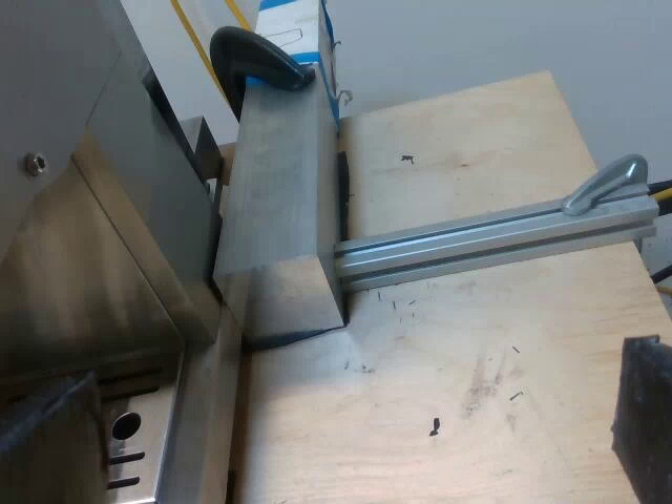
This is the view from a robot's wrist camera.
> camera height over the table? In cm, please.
Around 36.3 centimetres.
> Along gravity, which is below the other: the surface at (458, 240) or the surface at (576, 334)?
The surface at (576, 334).
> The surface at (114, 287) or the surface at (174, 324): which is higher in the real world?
The surface at (114, 287).
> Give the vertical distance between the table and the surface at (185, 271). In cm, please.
Around 10.5 centimetres.
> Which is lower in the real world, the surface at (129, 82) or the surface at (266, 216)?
The surface at (266, 216).
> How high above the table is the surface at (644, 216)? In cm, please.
Around 2.0 centimetres.
